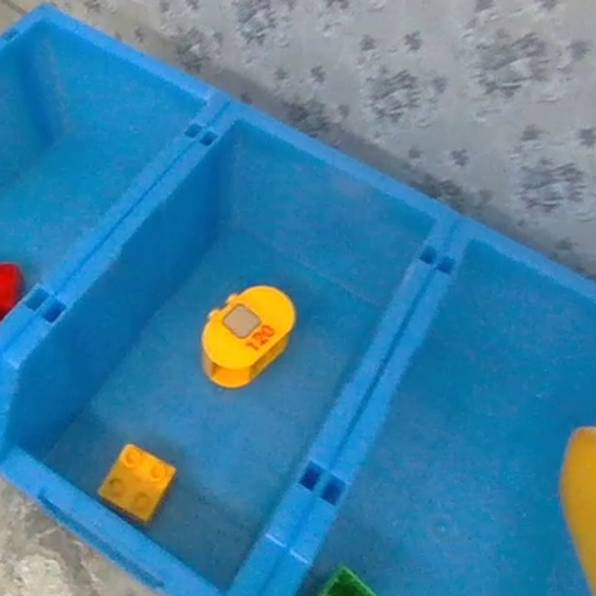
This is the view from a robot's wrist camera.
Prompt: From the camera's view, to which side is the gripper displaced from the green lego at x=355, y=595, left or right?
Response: left

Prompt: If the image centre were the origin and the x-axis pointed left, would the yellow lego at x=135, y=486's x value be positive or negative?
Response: positive

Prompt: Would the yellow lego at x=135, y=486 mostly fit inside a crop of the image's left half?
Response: yes

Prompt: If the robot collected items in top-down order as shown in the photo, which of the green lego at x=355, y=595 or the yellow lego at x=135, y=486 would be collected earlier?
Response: the yellow lego

